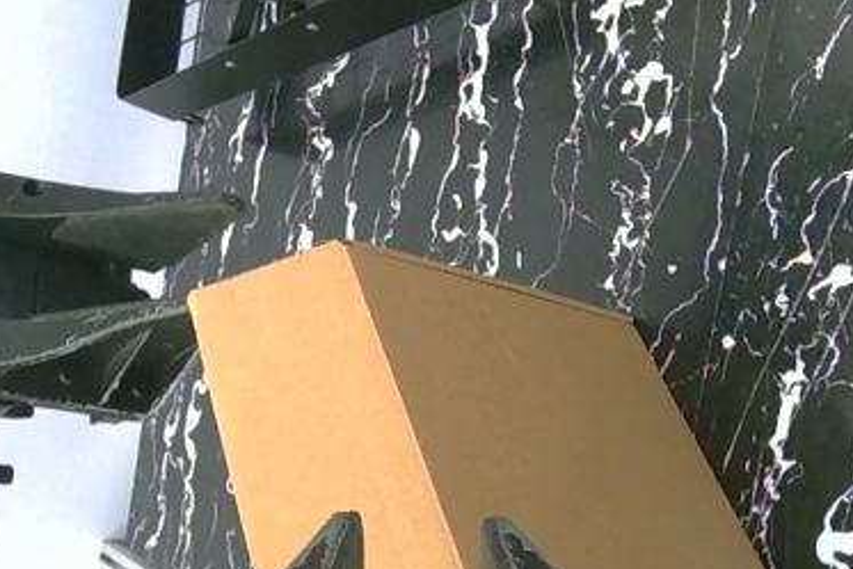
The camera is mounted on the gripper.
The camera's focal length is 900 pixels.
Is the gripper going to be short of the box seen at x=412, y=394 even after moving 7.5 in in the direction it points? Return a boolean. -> False
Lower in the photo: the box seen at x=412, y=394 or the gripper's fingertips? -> The gripper's fingertips
